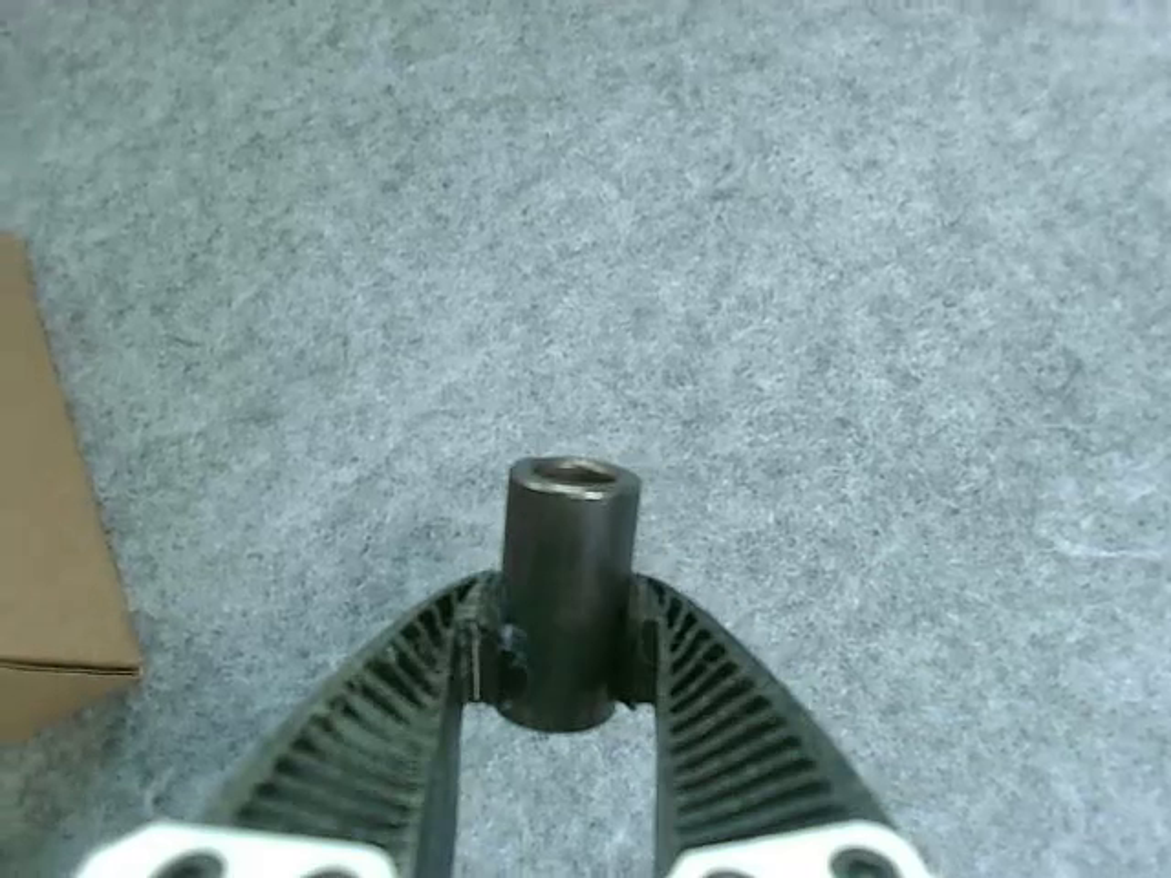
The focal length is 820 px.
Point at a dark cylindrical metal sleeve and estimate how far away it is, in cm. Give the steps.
Location: (571, 520)
Edges: (550, 731), (577, 458)
Apparent span = √((577 - 550)² + (731 - 458)²) = 274 px
True span ≈ 4.0 cm
Distance = focal length · true span / apparent span = 820 · 4.0 / 274 = 12.0 cm
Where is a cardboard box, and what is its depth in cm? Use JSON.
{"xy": [66, 639], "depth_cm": 19.1}
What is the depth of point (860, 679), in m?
0.19
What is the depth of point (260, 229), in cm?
25.2
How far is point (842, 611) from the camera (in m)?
0.20
